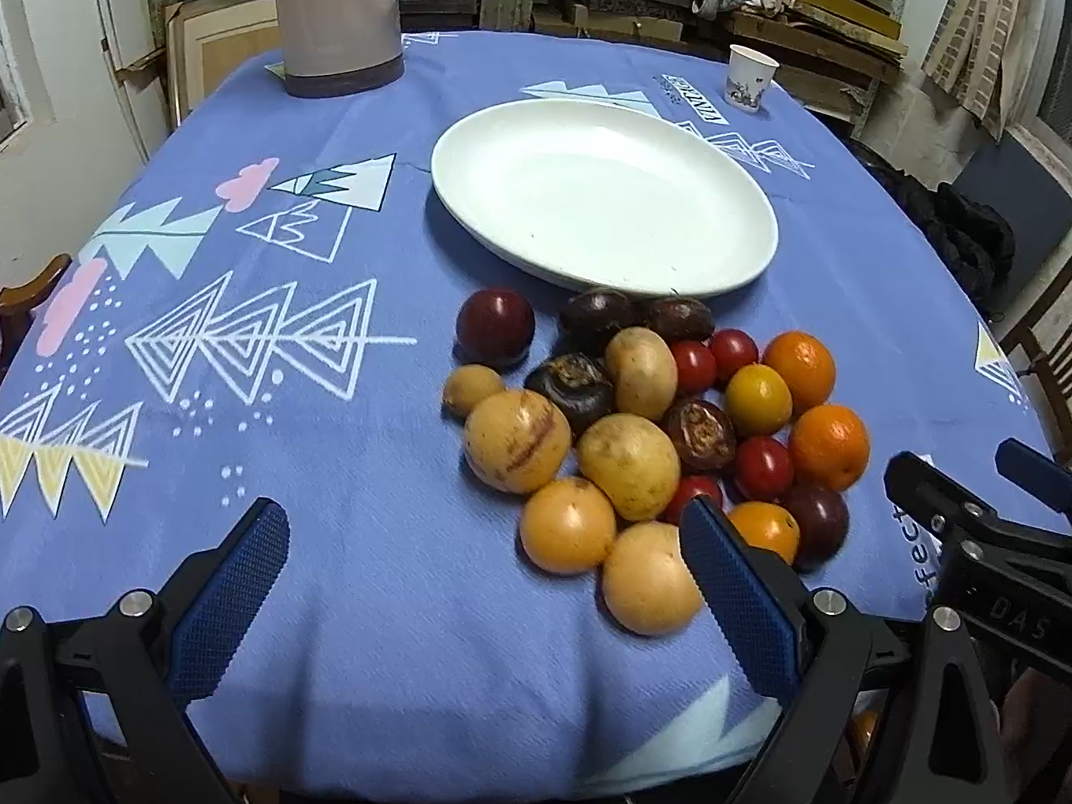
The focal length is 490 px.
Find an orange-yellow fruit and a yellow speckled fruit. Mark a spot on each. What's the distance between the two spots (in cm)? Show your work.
Orange-yellow fruit: pixel (828, 437), depth ≈ 17.9 cm
Yellow speckled fruit: pixel (516, 437), depth ≈ 17.4 cm
Offset across the image ≈ 14.4 cm
Depth offset = 17.9 − 17.4 = 0.5 cm
Total distance = √(offset across the image² + depth offset²) = √(14.4² + 0.5²) = 14.4 cm
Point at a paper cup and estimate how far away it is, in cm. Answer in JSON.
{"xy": [753, 70], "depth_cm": 40.5}
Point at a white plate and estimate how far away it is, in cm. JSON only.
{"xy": [582, 195], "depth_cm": 29.0}
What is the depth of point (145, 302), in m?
0.222
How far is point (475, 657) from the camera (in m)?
0.157
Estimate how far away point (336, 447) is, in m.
0.196
